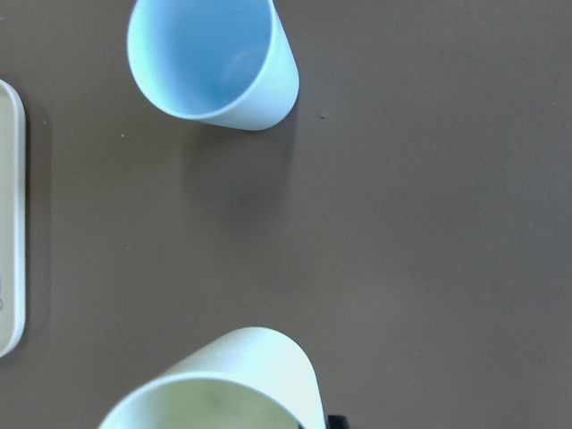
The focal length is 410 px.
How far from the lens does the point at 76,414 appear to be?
310 mm

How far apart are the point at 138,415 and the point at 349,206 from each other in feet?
0.518

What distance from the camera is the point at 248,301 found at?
0.273 m

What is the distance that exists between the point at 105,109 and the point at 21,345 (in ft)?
0.646

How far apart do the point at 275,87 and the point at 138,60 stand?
0.069m

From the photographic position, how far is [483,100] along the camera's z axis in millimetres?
235

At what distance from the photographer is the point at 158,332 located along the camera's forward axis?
0.292 meters

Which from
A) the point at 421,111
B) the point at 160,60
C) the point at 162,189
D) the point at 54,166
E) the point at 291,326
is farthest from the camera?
the point at 54,166

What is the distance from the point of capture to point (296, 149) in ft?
0.869

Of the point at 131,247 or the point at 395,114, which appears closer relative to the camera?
the point at 395,114

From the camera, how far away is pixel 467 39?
9.34 inches

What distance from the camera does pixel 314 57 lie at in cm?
26.2

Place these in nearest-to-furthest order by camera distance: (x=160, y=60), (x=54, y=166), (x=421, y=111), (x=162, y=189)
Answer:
1. (x=160, y=60)
2. (x=421, y=111)
3. (x=162, y=189)
4. (x=54, y=166)

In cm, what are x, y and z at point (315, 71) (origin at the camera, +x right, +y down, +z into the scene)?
(1.8, -9.0, 26.2)

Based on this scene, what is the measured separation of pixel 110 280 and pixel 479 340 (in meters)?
0.249

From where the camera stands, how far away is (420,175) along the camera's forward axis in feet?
0.801

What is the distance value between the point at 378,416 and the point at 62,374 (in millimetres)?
236

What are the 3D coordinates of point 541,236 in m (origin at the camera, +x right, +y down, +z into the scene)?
(0.139, 0.013, 0.227)

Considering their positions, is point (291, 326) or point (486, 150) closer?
point (486, 150)

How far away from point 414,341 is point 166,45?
0.720ft

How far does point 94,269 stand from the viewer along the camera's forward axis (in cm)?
30.6

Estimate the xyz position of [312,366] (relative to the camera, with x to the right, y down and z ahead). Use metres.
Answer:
(0.016, 0.097, 0.260)
